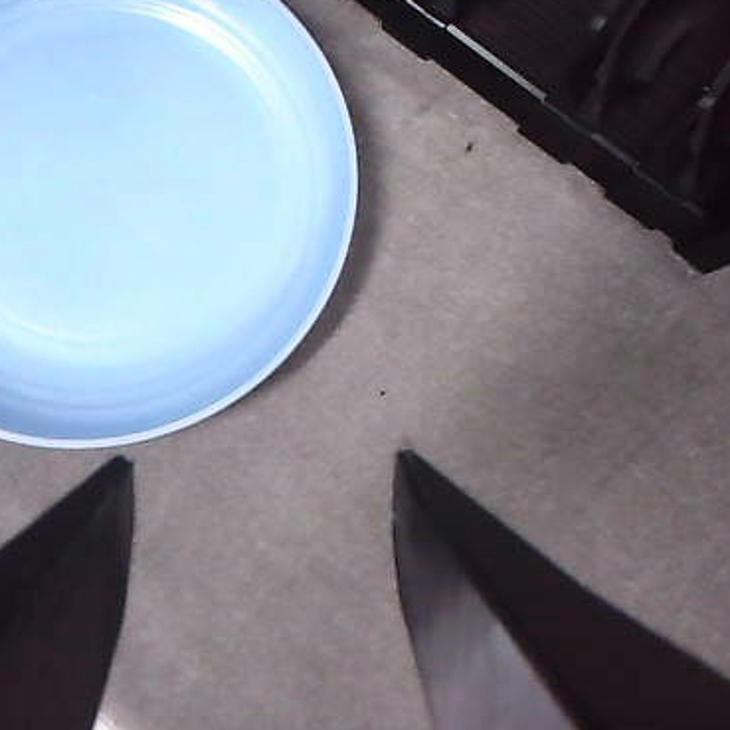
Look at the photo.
The blue plate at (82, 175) is on the left or the right of the end effector? Answer: left
what is distance of the black rack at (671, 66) to the camera
Report lengths in cm. Digits only. Answer: 36.4
How should I move, left or right, to get my gripper in line with the black rack? Answer: right
